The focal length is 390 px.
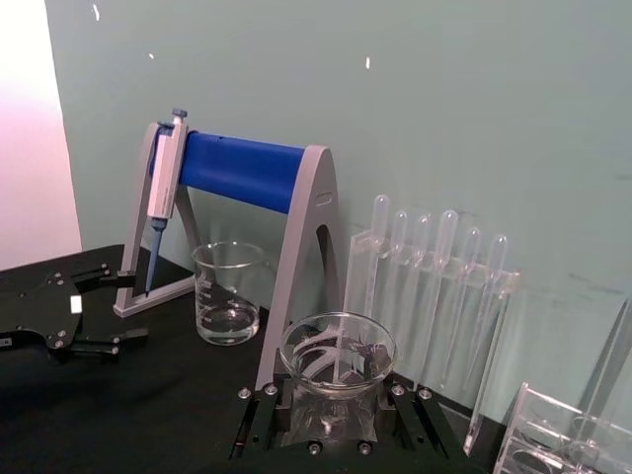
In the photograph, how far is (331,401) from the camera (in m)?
0.138

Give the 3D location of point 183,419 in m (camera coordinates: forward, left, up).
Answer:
(0.389, 0.131, -0.184)

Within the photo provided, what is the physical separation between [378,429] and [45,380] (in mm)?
438

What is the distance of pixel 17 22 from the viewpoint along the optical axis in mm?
811

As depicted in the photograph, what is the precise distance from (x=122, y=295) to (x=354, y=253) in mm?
357

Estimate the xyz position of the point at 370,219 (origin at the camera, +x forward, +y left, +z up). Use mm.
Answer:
(463, -68, 21)

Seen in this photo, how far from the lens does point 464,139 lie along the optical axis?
0.374 meters

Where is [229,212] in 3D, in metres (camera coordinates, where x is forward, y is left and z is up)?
(0.623, 0.134, 0.039)

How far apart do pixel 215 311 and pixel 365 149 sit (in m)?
0.274

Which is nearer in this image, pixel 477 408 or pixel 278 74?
pixel 477 408

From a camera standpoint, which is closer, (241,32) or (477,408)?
(477,408)

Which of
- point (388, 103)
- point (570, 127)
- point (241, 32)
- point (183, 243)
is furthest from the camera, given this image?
point (183, 243)

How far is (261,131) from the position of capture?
0.539 m

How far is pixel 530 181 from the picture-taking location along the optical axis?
0.347 metres

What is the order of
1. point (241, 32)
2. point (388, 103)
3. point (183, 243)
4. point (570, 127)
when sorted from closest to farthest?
point (570, 127) < point (388, 103) < point (241, 32) < point (183, 243)

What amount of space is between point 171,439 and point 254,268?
0.681 feet

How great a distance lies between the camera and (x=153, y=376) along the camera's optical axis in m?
0.445

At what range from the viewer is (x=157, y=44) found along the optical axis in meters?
0.638

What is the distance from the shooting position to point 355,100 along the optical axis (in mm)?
437

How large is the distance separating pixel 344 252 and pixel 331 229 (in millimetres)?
58

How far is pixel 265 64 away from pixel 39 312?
0.381 metres

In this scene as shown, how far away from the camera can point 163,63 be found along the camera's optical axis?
0.641 m
